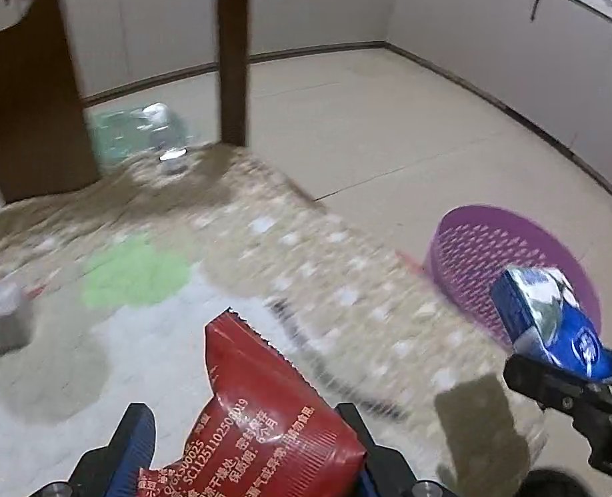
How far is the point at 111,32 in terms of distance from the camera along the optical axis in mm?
1232

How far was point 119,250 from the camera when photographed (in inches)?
12.26

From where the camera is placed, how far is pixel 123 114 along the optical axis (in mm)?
925

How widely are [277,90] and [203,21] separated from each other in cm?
42.4

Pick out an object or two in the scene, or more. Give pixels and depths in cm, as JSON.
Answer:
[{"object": "mat", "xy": [179, 237], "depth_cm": 32.5}, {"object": "red snack packet", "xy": [256, 484], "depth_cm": 7.6}]

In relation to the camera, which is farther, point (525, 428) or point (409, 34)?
point (409, 34)

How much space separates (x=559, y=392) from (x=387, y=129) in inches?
55.31

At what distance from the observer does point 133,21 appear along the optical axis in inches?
49.55

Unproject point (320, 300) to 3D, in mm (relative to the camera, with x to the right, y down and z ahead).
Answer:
(10, 37, 293)

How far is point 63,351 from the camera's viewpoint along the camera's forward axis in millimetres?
235

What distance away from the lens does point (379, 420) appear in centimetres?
23.1

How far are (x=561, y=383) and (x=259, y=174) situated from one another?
307 millimetres

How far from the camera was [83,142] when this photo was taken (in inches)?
11.46

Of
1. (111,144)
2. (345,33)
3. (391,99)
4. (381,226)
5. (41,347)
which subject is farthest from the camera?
(345,33)

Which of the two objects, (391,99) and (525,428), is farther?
(391,99)

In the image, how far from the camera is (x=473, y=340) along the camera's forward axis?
274mm

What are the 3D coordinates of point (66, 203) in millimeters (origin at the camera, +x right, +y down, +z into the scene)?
(-199, -44, 304)

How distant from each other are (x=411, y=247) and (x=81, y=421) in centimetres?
89.9
